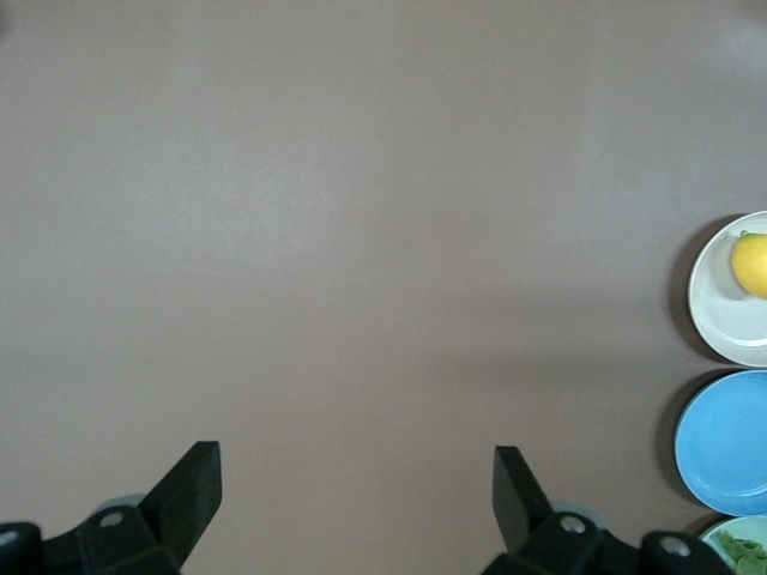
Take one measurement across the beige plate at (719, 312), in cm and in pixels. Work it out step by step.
True span ~ 16.4 cm
Edges: (726, 224), (726, 358)
Span in pixels = 358 - 224 = 134 px
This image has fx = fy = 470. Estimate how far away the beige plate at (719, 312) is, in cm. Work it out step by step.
Distance from the camera = focal length * true span / span in pixels = 470 * 16.4 / 134 = 57.5 cm
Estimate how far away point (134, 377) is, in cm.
59.4
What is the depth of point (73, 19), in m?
0.561
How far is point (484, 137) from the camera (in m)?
0.569
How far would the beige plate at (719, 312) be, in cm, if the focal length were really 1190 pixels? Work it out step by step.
Distance from the camera = focal length * true span / span in pixels = 1190 * 16.4 / 134 = 145.6 cm
